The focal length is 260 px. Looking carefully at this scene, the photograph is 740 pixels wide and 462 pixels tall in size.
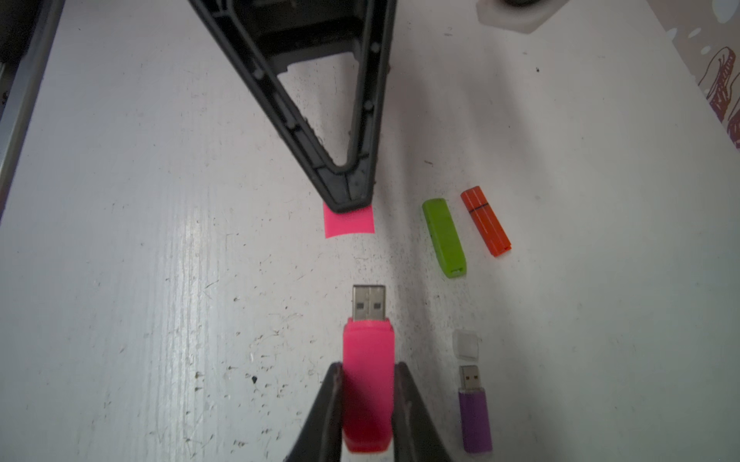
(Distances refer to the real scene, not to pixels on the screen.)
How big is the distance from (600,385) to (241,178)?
30.5cm

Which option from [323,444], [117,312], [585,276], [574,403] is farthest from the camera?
[585,276]

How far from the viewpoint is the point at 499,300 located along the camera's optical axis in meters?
0.201

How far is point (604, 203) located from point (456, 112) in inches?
6.54

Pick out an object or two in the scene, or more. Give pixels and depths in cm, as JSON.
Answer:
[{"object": "pink usb drive", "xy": [368, 347], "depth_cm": 9.1}, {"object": "pink cap", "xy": [349, 223], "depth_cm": 9.5}]

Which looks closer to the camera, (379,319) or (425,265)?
(379,319)

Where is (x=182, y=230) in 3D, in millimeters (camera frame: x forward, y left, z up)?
(173, 123, -1)

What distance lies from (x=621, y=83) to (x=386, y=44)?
1.336ft

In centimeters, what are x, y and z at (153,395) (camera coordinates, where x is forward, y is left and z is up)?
(14.4, 11.9, -8.6)

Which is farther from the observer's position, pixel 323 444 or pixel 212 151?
pixel 212 151

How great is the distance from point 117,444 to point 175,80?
0.745ft

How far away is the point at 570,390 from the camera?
190mm

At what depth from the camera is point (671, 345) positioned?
218 mm

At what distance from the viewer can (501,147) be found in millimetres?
249

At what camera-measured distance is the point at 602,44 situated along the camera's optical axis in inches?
13.31

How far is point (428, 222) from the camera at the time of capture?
20.4cm

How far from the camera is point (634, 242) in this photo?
9.65 inches

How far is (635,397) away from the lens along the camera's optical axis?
19.8cm
